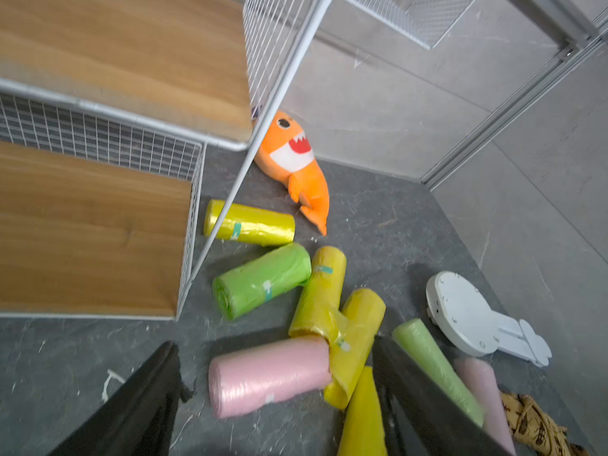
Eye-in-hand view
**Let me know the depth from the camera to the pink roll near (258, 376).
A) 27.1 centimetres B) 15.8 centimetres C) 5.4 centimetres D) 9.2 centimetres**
A) 27.1 centimetres

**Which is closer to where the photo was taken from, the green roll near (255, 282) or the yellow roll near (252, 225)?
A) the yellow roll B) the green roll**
B) the green roll

